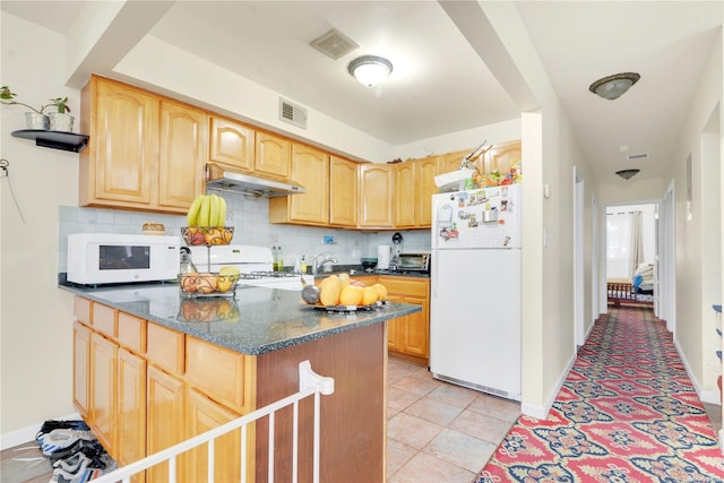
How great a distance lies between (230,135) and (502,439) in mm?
2795

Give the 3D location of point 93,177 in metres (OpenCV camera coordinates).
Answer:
(-1.60, -0.38, 2.10)

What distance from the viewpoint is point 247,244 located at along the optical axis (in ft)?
10.5

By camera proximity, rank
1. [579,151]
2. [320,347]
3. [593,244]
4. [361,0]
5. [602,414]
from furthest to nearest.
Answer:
[593,244]
[579,151]
[602,414]
[361,0]
[320,347]

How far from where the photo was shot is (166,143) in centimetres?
241

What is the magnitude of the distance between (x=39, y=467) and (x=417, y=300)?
2.74 m

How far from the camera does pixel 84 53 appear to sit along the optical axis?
1919mm

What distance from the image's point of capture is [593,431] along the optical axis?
2117mm

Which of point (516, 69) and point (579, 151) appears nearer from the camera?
point (516, 69)

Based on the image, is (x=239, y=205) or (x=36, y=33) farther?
(x=239, y=205)

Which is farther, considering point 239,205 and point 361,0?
point 239,205

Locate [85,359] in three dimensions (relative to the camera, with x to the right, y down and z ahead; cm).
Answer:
(-158, 67, 201)

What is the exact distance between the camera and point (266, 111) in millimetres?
2891

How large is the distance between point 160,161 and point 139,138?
17 cm

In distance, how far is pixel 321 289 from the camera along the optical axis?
1.29 meters

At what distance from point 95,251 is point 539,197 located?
2.73m

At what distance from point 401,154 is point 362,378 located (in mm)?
3527

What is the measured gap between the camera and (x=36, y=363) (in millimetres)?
2104

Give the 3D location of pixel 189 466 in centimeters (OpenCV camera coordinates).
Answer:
(-56, 72, 113)

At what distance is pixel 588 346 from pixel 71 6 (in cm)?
538

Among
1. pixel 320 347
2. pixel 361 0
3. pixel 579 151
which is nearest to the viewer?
pixel 320 347

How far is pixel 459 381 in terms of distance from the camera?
9.32ft

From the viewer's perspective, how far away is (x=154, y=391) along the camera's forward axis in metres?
1.33
